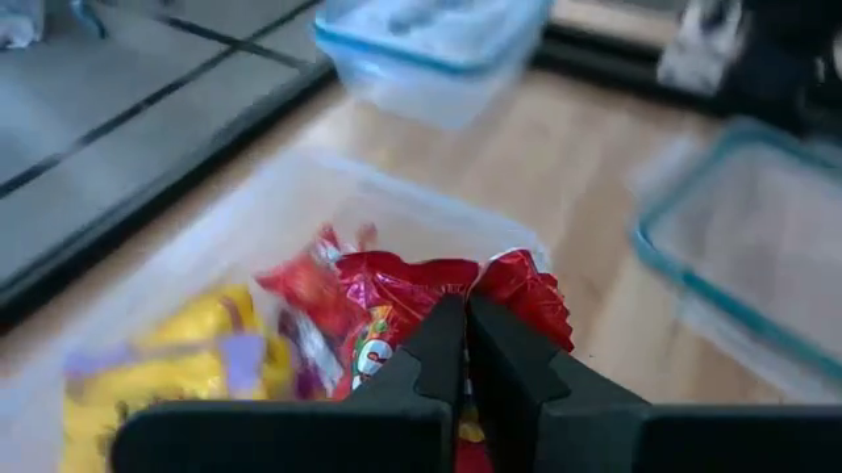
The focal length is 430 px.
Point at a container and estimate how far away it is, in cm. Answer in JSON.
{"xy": [428, 54], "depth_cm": 32.5}
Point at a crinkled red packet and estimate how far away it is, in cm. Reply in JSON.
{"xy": [521, 288], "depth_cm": 10.5}
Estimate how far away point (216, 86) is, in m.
1.85
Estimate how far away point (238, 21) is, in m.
2.13
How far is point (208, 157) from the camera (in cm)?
35.0
